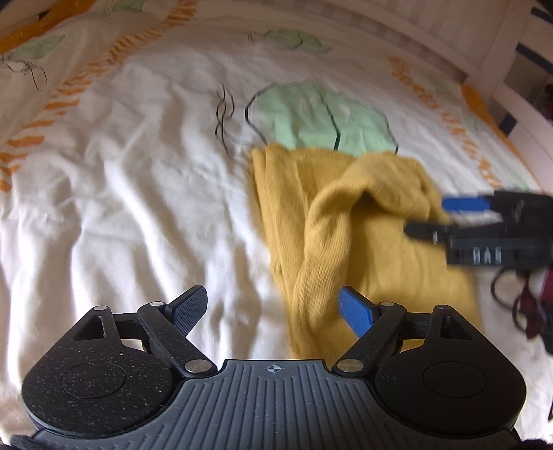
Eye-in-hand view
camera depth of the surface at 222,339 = 15.1 cm
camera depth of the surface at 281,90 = 39.4 cm
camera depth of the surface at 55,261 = 13.9 cm
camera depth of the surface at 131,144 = 22.7 cm
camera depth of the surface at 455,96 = 80.6 cm
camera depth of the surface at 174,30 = 54.0 cm
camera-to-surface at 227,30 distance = 62.4 cm
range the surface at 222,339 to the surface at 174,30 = 80.0 cm
